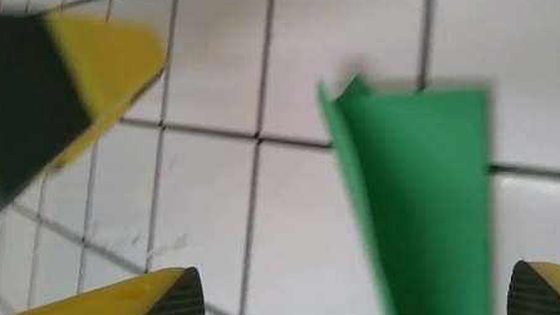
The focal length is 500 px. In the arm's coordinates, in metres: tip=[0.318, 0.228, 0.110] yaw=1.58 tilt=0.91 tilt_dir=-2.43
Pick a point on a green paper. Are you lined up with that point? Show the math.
Green paper: pixel (411, 149)
Spot straight below the gripper: (544, 246)
Gap right in the image: about -0.050 m
Gap up in the image: about 0.036 m
Image right, in the arm's axes = (cos(yaw), sin(yaw)) = (cos(1.58), sin(1.58)) = (-0.009, 1.000)
Image up, in the arm's axes = (-sin(yaw), cos(yaw)) = (-1.000, -0.009)
Move = gap right * image right + gap up * image up = -0.050 * (-0.009, 1.000) + 0.036 * (-1.000, -0.009) = (-0.036, -0.050) m
Goal = tip + move = (0.318, 0.228) + (-0.036, -0.050) = (0.282, 0.178) m
Distance to move = sqrt((-0.036)^2 + (-0.050)^2) = 0.062 m
Lined up (within 0.02 m)? 0.062 >= 0.02, so no
